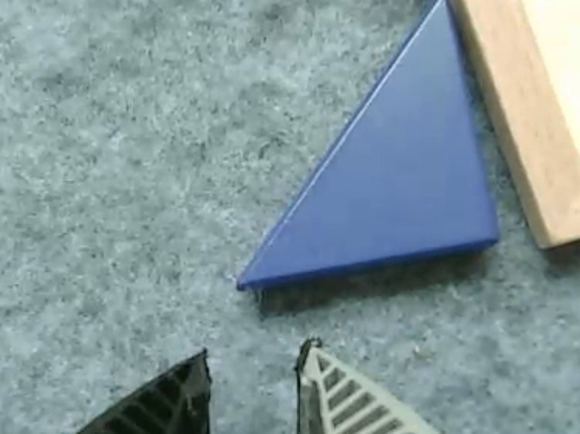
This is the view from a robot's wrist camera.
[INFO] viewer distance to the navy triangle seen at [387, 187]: 128 mm.
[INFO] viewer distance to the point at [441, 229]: 126 mm.
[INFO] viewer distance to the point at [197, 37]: 145 mm.
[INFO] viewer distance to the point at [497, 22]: 132 mm.
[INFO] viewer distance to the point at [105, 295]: 139 mm.
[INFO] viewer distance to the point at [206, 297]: 137 mm.
